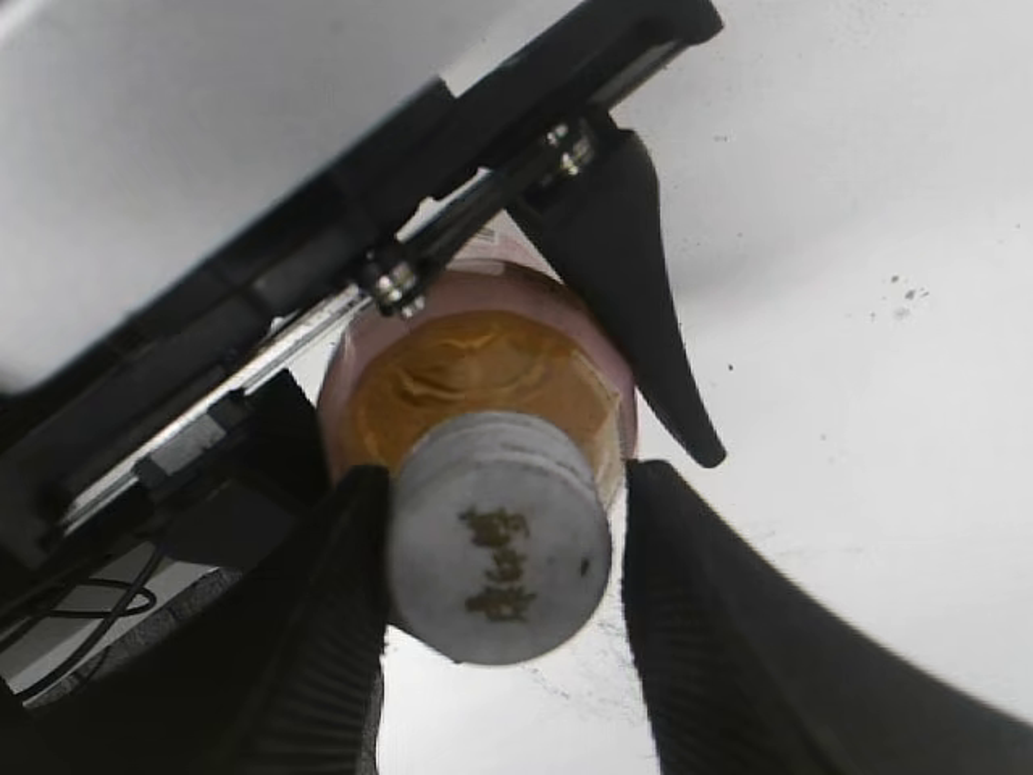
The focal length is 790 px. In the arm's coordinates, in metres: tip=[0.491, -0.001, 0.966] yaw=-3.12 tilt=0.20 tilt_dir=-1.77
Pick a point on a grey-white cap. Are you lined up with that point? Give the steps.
Grey-white cap: at (502, 557)
Spot straight below the gripper: (513, 524)
Offset right in the picture ~ -0.003 m
Offset up in the picture ~ 0.006 m (as if seen from straight overhead; perspective puts the point's pixel below the landing spot)
Picture right, in the arm's axes = (cos(yaw), sin(yaw)) = (cos(-3.12), sin(-3.12)) = (-1.000, -0.022)
Picture up, in the arm's axes = (-sin(yaw), cos(yaw)) = (0.022, -1.000)
Move = offset right * picture right + offset up * picture up = -0.003 * (-1.000, -0.022) + 0.006 * (0.022, -1.000) = (0.003, -0.006) m
Target = tip + move = (0.491, -0.001) + (0.003, -0.006) = (0.494, -0.007) m
Distance to move = sqrt(0.003**2 + (-0.006)**2) = 0.007 m
Lined up (within 0.02 m)? 0.007 < 0.02, so yes
